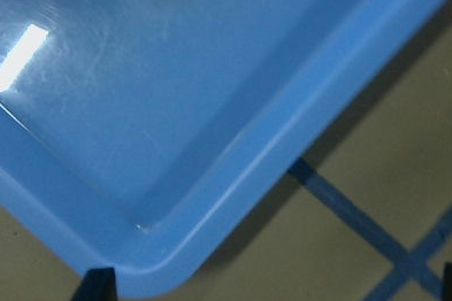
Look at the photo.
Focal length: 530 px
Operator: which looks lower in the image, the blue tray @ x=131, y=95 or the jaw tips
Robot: The jaw tips.
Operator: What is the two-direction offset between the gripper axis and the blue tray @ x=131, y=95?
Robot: 6.6 cm left, then 3.9 cm up.
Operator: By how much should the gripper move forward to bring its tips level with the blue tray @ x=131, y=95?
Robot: 11.7 cm.
